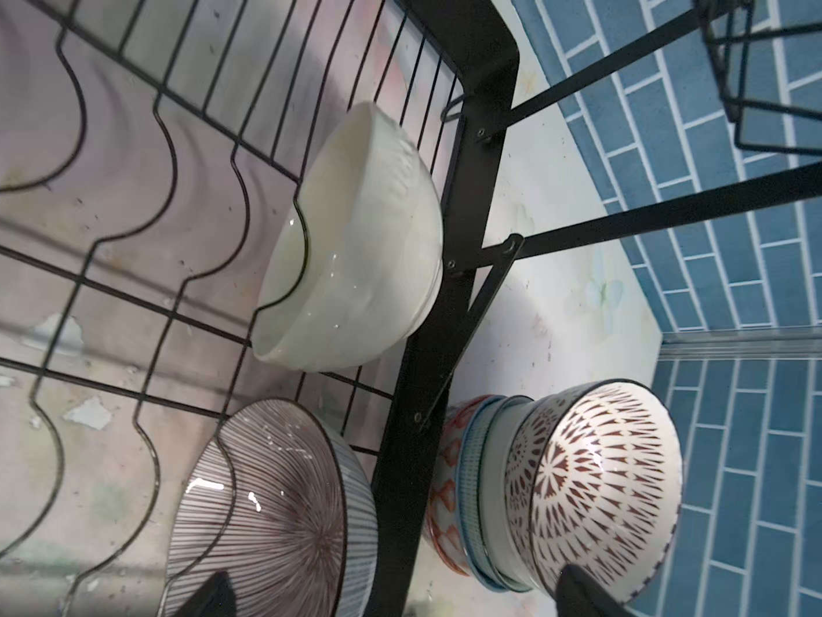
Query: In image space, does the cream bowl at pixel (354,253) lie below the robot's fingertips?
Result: No.
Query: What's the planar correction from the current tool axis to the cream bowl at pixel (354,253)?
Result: Left 11 mm, up 59 mm.
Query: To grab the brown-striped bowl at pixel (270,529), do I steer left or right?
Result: Left.
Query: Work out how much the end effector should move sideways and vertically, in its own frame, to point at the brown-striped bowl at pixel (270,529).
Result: Left 59 mm, down 72 mm.
